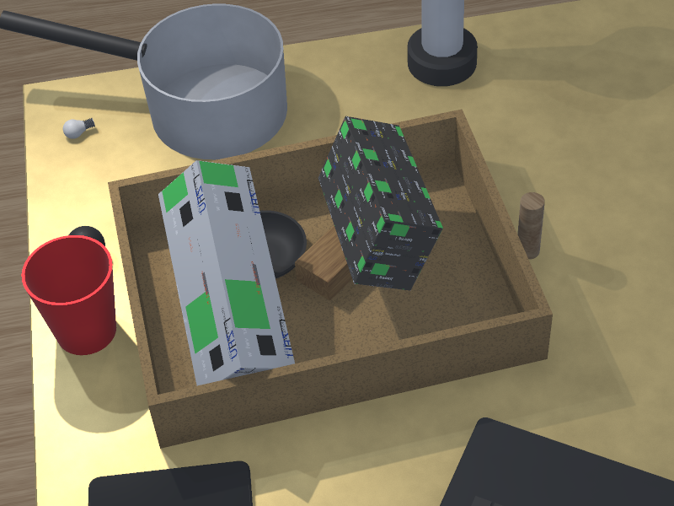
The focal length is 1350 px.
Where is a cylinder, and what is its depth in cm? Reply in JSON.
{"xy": [531, 223], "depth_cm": 141.0}
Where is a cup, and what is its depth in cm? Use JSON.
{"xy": [70, 281], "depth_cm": 140.9}
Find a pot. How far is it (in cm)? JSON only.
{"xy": [196, 70], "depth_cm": 167.2}
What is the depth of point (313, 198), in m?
1.52
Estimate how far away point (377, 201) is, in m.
1.32
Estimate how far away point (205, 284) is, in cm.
131.7
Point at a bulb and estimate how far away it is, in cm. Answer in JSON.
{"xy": [77, 127], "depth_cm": 159.5}
